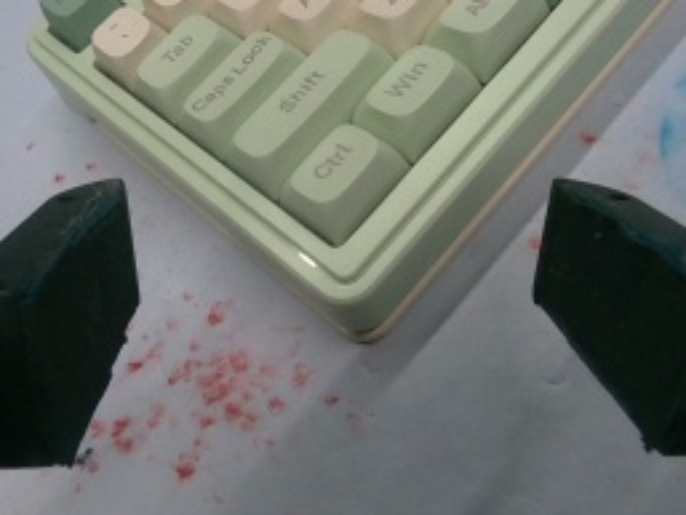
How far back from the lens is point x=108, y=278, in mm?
About 95 millimetres from the camera.
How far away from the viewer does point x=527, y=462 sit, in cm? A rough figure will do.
That's 15 centimetres.
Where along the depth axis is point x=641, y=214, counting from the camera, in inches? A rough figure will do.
Its depth is about 4 inches.
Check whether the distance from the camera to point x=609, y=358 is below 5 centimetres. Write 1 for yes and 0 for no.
0
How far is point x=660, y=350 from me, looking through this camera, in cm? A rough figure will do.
Estimated at 9 centimetres.
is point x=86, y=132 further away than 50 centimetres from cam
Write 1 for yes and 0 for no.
0
